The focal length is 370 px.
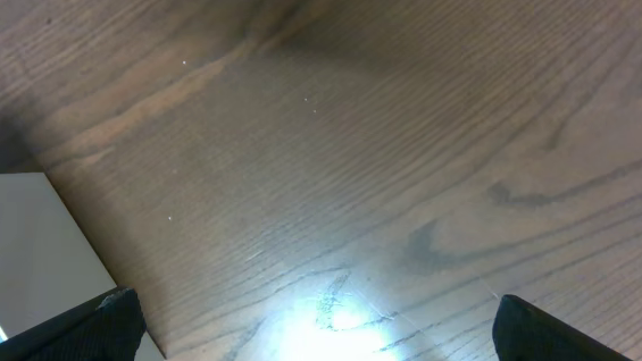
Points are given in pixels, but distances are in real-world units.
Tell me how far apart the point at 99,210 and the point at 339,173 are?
19.7cm

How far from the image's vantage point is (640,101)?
277 millimetres

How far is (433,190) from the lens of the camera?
0.285 metres

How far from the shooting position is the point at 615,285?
0.932 feet

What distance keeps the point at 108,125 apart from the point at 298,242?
0.179m

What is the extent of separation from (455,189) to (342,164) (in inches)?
3.48

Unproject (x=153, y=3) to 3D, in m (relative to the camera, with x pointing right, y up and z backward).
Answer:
(-0.131, 0.138, -0.285)

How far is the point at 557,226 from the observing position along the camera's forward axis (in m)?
0.283

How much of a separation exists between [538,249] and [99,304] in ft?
0.978

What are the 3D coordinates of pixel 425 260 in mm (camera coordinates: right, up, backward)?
(81, -63, -288)

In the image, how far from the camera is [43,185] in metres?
0.285

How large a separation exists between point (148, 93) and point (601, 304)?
15.35 inches

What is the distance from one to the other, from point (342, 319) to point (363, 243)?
0.064 metres

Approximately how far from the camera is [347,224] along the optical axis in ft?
0.948

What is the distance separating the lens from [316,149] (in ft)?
0.941

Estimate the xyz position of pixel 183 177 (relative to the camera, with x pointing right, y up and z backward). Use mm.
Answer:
(-110, 2, -291)

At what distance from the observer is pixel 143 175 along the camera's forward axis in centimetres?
29.2

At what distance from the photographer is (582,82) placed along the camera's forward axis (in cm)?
27.8
